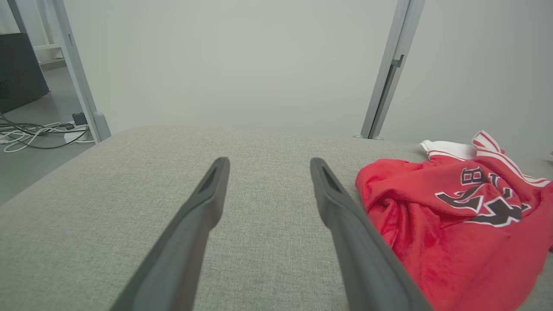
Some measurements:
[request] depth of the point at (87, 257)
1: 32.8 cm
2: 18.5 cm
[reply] 2: 18.5 cm
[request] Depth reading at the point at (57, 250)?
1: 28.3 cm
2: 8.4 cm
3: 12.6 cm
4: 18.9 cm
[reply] 4: 18.9 cm
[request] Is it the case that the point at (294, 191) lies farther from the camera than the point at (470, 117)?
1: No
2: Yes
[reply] 1: No
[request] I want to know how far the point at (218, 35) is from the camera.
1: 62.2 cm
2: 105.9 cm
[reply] 1: 62.2 cm
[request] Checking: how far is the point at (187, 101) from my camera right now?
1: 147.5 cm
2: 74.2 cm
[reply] 2: 74.2 cm
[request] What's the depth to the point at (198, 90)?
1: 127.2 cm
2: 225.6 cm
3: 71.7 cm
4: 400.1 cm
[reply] 3: 71.7 cm
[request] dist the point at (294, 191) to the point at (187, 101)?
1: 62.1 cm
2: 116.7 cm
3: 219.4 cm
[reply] 1: 62.1 cm
